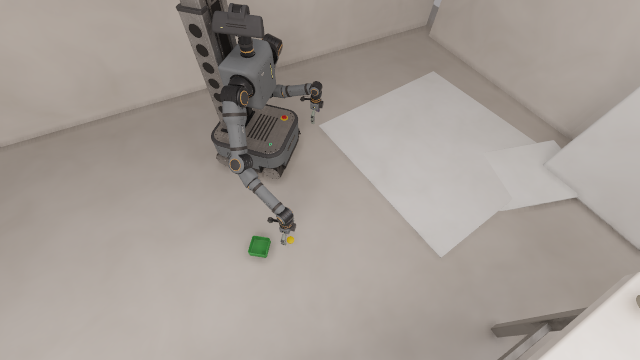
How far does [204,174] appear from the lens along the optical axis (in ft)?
5.770

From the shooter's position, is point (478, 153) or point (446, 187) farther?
point (478, 153)

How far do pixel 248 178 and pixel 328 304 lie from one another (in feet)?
2.422

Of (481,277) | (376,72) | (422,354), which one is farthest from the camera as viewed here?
(376,72)

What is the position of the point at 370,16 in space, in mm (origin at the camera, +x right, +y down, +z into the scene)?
(462, -1496, 2474)

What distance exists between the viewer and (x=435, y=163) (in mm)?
1850

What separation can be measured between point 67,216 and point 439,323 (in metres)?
2.122

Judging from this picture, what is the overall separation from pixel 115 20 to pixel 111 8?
6.6cm

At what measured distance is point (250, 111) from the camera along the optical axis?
169.0 cm

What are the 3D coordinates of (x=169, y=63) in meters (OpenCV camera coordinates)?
(-1.086, -0.841, 1.950)

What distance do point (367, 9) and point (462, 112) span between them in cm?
123.7

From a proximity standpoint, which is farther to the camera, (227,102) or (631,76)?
(631,76)

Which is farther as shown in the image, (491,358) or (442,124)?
(442,124)

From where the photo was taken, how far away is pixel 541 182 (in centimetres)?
176.6

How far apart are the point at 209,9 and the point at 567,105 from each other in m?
2.399

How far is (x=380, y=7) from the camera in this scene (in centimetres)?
245.3

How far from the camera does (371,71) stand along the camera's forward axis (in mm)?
2416

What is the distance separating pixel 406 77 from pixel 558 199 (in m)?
1.436

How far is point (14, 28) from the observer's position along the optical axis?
4.747ft

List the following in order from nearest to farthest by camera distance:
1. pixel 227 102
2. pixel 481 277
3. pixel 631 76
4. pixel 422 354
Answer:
pixel 227 102 < pixel 422 354 < pixel 481 277 < pixel 631 76

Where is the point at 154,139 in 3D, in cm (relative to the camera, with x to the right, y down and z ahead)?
(-117.0, -28.6, 191.0)

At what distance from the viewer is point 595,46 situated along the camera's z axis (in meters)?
1.704

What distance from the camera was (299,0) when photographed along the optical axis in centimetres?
205.8
